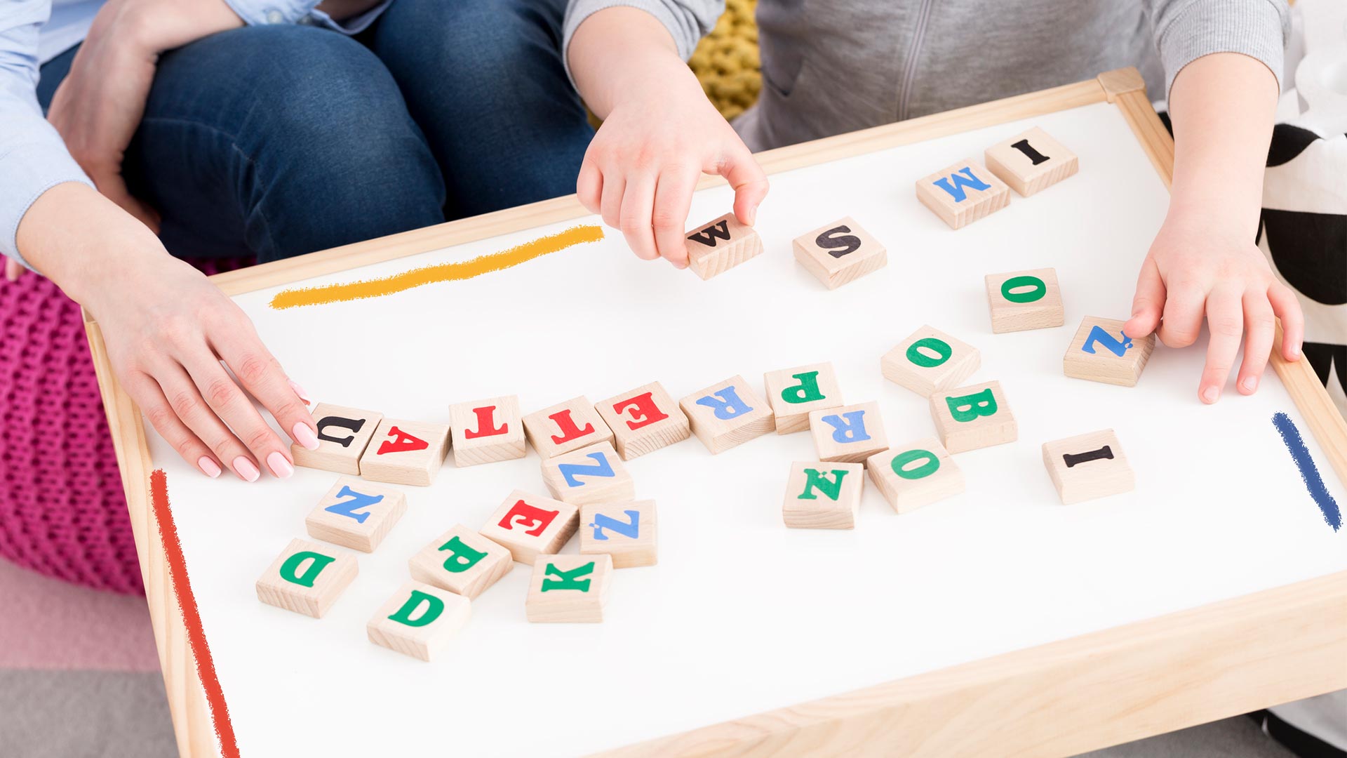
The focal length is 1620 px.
Question: Compared with the letter d block at (307, 577), is the spot at pixel (1319, 191) closer to the camera? Answer yes or no.
Answer: No

Question: Please tell me the depth of the spot at pixel (998, 593) as seen from the camera.
Answer: 0.678 meters

Question: Depth reading at the spot at pixel (197, 384)?
Answer: 0.769 meters

Question: how far away is the spot at pixel (1033, 304) from the camera in this shot
Answer: 0.778 meters

Question: What's the as-the-crow-flies distance from the letter d block at (307, 577) to the spot at pixel (1033, 304)?
Answer: 0.361 meters

